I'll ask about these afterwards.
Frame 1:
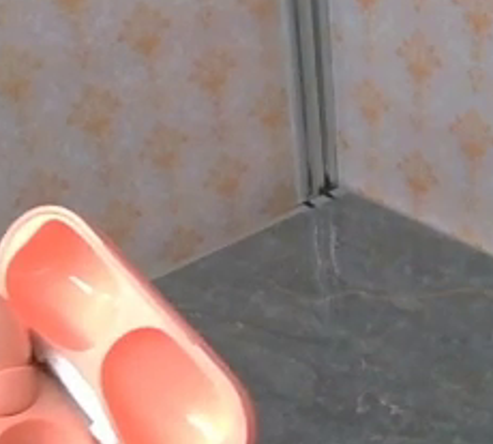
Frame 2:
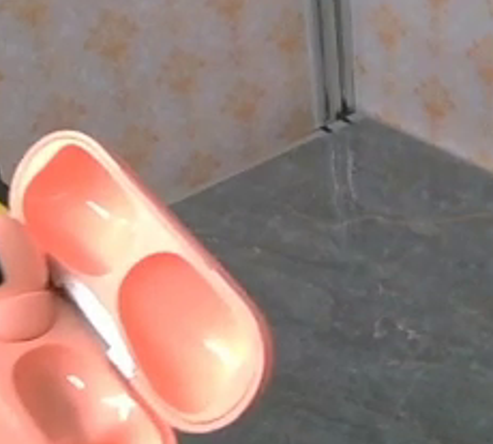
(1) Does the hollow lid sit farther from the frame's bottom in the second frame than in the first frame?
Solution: yes
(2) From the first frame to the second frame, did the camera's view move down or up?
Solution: down
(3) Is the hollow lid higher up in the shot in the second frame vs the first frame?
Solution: yes
